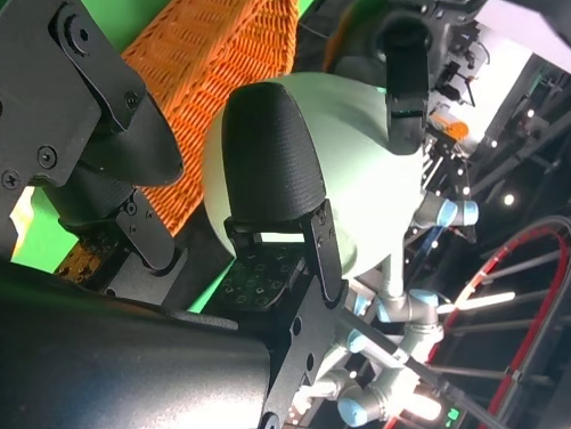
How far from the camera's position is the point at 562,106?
5.432 m

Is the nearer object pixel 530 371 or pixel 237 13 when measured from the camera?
pixel 237 13

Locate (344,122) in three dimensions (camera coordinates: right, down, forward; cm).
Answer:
(4.5, -7.0, 34.2)

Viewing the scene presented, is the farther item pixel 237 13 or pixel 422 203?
pixel 422 203

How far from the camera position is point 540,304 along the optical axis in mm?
4482

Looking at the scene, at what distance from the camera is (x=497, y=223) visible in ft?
19.322

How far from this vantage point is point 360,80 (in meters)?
0.368

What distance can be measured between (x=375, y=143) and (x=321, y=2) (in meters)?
0.946

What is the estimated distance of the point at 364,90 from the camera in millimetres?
358

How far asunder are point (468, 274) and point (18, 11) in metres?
6.457

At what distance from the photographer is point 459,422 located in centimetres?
428.0

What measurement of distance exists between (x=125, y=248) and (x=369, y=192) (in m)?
0.259

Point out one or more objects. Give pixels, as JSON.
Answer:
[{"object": "basket", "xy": [210, 67]}]

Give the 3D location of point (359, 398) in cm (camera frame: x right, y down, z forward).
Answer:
(29.6, 73.8, 173.6)

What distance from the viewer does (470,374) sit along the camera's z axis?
15.390ft

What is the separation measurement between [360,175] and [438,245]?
619.4cm

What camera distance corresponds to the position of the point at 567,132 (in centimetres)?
544.5

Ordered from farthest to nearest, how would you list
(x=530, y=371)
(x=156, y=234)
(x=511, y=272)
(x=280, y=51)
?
1. (x=511, y=272)
2. (x=530, y=371)
3. (x=280, y=51)
4. (x=156, y=234)
